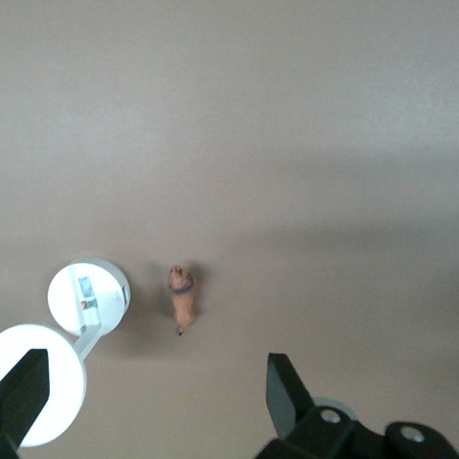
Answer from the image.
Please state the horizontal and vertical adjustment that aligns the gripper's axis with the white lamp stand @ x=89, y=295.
Move 128 mm to the left and 63 mm down.
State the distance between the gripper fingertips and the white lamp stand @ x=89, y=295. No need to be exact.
407 mm, roughly.
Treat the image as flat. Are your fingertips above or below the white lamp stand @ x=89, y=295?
The fingertips appear below the white lamp stand @ x=89, y=295 in the image.
